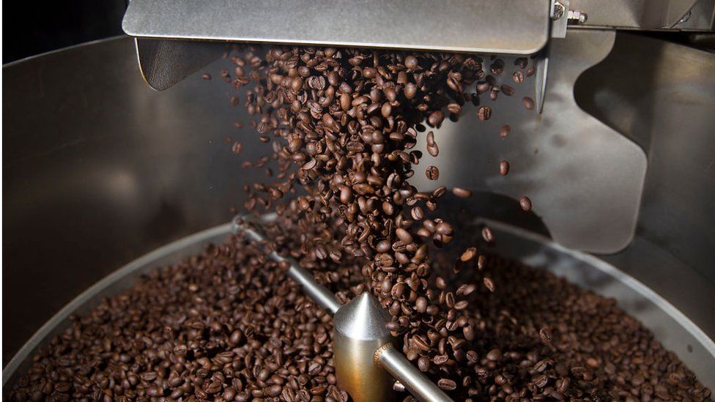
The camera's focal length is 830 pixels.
i need the depth for the metal stirring paddle at (354, 336)
A) 53 in
B) 25 in
C) 76 in
D) 36 in
B) 25 in
i need the depth for the surface at (17, 193)
A) 62 in
B) 129 in
C) 267 in
D) 30 in
D) 30 in
i need the depth for the surface at (600, 127)
A) 32 in
B) 152 in
C) 69 in
A) 32 in
i need the depth for the surface at (202, 196)
A) 36 in
B) 64 in
C) 20 in
A) 36 in
